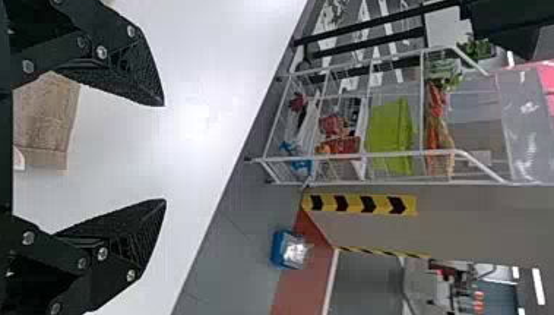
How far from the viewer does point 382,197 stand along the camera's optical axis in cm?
209.8

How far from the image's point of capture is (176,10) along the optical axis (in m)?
0.37

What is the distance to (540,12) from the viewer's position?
5.515 feet

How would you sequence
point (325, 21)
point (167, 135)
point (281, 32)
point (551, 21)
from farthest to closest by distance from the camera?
point (325, 21) → point (551, 21) → point (281, 32) → point (167, 135)

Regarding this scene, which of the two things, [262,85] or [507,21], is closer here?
[262,85]

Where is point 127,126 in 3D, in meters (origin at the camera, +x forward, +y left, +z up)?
(0.312, 0.147, 0.030)

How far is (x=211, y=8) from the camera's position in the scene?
426mm

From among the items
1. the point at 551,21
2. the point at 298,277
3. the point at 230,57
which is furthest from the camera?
the point at 298,277

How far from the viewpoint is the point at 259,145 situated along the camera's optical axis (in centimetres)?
194.4

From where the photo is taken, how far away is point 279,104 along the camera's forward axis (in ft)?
6.74

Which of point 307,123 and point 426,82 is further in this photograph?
point 307,123

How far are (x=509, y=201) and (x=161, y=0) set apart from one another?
203.6 centimetres

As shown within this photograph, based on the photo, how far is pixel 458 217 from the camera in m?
1.94

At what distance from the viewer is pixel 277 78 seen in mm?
2138

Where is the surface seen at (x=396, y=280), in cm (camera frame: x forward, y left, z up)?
(516.4, -194.8, -199.5)

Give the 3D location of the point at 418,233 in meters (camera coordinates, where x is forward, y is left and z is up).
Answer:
(2.221, -0.994, -0.532)

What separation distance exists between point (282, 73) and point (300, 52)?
13.48 inches

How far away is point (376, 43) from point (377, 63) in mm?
419

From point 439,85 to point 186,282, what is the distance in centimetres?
162.4

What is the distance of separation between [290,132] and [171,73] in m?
1.69

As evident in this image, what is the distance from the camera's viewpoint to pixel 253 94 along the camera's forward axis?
0.50 meters

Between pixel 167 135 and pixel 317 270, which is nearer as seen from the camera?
pixel 167 135

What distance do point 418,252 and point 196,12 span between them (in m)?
2.54
